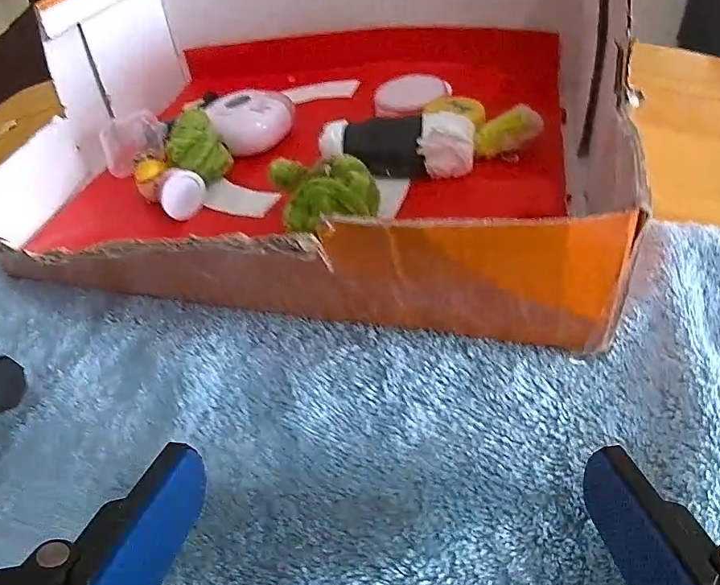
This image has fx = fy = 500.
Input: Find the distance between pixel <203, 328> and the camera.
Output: approximately 169 millimeters
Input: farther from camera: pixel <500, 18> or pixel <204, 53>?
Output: pixel <204, 53>
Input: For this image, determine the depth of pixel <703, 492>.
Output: approximately 98 millimeters
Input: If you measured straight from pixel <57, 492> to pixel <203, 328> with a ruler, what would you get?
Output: approximately 78 millimeters
